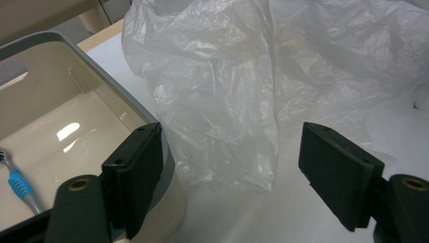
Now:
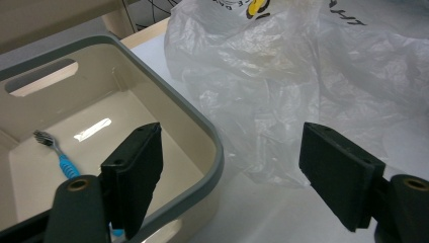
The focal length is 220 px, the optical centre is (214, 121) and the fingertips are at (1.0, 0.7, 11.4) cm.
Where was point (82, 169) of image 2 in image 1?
[35, 184]
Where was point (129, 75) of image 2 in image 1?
[88, 75]
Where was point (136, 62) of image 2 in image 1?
[85, 60]
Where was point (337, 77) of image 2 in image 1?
[314, 58]
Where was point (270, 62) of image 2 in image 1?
[223, 36]
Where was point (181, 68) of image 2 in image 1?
[141, 62]
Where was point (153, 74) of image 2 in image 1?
[102, 72]
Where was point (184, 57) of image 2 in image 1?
[140, 48]
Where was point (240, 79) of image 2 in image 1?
[200, 64]
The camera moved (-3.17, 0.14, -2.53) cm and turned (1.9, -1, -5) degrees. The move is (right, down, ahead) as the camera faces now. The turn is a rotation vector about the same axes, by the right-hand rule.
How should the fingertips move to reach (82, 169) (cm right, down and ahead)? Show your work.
Match in image 1: (35, 184)
Lens distortion: small
Corrected for the turn = (35, 184) rotated by (-1.9, 1, 5) degrees = (35, 175)
Disparity in x = 35 - 82 = -47 px
Pixels from centre = 35 - 214 = -179 px
Depth = (focal length × move right - pixels from centre × move ahead) / disparity = (220 × (-3.17) - (-179) × (-2.53)) / (-47) = (-697.4 - 452.87) / (-47) = -1150.27 / (-47) = 24.5 cm
Right of the camera ≈ -14.9 cm
Down from the camera ≈ 5.4 cm
From the fingertips = (right, down, depth) - fingertips = (-14.9, 5.4, 24.5) - (1.0, 0.7, 11.4) = (-15.9, 4.7, 13.1) cm
Would closing now pinch that exact spot? no
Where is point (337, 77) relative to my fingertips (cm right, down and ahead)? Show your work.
Match in image 1: (314, 58)
Lens distortion: small
Corrected for the turn = (314, 58) rotated by (-1.9, 1, 5) degrees = (323, 74)
Disparity in x = 323 - 337 = -14 px
Pixels from centre = 323 - 214 = 109 px
Depth = (focal length × move right - pixels from centre × move ahead) / disparity = (220 × (-3.17) - 109 × (-2.53)) / (-14) = (-697.4 - (-275.77)) / (-14) = -421.63 / (-14) = 30.1 cm
Right of the camera = (x - centre x) × depth / focal length = (337 - 214) × 30.1 / 220 = 16.8 cm
Down from the camera = (y - centre y) × depth / focal length = (77 - 121) × 30.1 / 220 = -6.0 cm
From the fingertips = (right, down, depth) - fingertips = (16.8, -6.0, 30.1) - (1.0, 0.7, 11.4) = (15.8, -6.7, 18.7) cm
Would closing now pinch that exact spot? no
